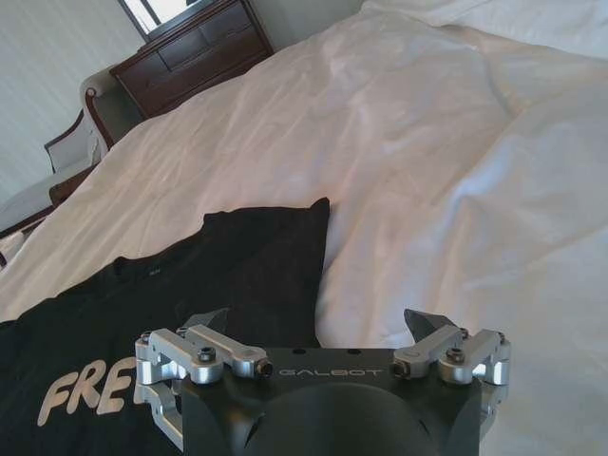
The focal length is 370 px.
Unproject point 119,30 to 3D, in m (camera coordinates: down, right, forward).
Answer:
(-1.646, -1.484, 3.014)

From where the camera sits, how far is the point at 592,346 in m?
0.205

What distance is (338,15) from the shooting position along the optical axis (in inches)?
119.94

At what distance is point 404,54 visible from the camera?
67.7cm

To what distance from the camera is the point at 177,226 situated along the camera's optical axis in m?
0.570

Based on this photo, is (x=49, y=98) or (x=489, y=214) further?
(x=49, y=98)

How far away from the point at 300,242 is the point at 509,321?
215mm

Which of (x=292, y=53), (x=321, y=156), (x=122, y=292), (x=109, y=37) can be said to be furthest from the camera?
(x=109, y=37)

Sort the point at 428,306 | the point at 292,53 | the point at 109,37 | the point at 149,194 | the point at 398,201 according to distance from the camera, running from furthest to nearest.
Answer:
the point at 109,37 > the point at 292,53 > the point at 149,194 > the point at 398,201 > the point at 428,306

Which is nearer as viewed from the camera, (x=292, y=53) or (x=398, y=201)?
(x=398, y=201)

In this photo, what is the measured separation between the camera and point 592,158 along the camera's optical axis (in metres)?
0.290

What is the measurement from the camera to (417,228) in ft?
1.051

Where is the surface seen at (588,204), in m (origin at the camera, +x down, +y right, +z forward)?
(-0.019, 0.206, 0.265)

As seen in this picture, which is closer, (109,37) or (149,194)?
(149,194)

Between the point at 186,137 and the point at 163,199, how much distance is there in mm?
340

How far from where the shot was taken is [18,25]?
2.948m

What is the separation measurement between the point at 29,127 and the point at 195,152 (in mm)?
3510

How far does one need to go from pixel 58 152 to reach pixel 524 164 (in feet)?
13.110

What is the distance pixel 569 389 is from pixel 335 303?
0.168 meters

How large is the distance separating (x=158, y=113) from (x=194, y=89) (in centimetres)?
35.4

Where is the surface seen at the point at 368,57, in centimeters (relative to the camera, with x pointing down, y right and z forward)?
(-35.2, 13.6, 74.7)

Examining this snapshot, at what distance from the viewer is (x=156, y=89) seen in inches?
111.96

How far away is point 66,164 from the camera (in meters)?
3.465
